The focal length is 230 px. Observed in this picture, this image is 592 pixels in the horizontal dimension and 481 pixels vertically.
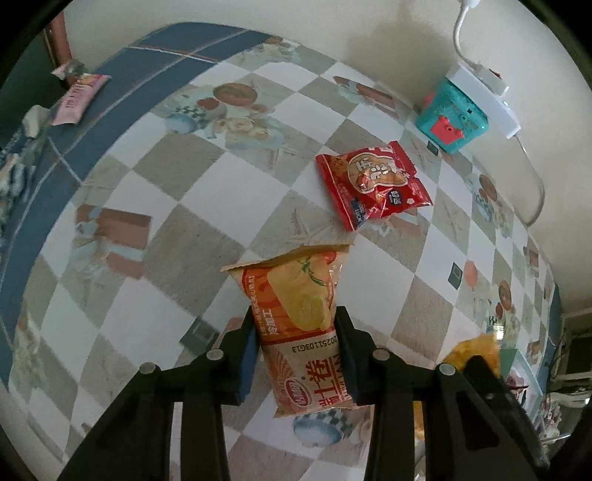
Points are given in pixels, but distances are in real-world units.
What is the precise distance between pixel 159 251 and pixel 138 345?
0.072 meters

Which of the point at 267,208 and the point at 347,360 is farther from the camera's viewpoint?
the point at 267,208

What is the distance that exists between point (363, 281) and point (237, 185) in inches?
4.93

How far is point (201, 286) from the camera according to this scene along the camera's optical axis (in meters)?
0.147

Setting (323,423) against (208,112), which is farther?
(208,112)

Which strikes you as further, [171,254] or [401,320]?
[401,320]

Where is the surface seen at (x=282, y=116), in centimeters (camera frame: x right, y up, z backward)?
(-1.3, 13.8, -19.9)

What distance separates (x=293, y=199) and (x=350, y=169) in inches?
2.03

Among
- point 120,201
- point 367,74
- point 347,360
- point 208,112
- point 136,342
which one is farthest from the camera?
point 367,74

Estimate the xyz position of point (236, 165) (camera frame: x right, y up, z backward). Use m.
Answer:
(-0.049, 0.074, -0.175)

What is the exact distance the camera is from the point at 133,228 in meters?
0.144

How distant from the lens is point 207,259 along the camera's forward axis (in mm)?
152

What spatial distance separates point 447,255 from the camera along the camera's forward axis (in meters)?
0.200

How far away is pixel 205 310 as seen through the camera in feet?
0.471

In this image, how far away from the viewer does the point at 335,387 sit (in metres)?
0.089

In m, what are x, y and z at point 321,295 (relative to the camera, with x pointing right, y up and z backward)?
(0.011, -0.017, -0.093)

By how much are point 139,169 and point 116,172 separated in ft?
0.087

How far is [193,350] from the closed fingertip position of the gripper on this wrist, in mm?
76

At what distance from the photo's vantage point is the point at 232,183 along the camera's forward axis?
0.170 metres

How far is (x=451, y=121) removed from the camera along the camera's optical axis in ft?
0.654

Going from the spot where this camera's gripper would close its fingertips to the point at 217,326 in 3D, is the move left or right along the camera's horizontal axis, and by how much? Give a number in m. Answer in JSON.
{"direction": "left", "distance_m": 0.052}

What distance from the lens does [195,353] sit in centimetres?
13.5

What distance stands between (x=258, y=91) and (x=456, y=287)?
0.302 metres

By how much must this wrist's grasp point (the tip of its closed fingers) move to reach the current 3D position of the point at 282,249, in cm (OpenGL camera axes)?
(-0.9, 3.9, -3.5)

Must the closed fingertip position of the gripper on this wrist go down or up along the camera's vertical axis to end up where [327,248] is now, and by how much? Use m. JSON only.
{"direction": "up", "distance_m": 0.038}

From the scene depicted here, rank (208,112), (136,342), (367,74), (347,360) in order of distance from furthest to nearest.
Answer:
1. (367,74)
2. (208,112)
3. (136,342)
4. (347,360)

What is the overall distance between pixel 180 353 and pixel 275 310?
9.1 centimetres
